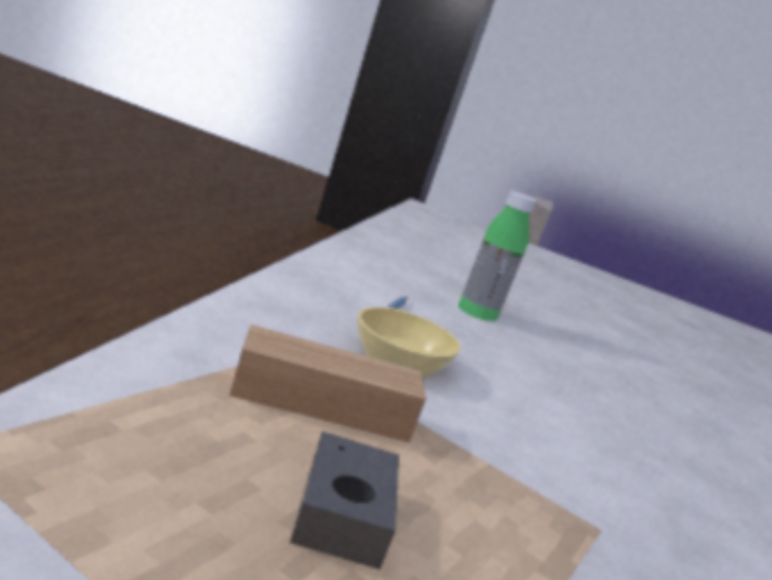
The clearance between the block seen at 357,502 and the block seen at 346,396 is 5.7 cm.
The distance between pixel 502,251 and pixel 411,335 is 18.2 cm.
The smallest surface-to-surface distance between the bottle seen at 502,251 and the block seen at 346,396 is 29.1 cm.
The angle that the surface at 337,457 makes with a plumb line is 90 deg.
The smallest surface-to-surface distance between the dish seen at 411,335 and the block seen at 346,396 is 5.0 cm.
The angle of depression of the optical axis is 17 deg.
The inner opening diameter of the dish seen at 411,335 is 8.5 cm.
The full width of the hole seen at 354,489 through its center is 2.4 cm.
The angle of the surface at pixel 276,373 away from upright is 1 deg.
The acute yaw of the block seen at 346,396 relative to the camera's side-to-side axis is 3 deg.
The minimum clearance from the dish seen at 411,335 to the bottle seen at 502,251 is 15.7 cm.
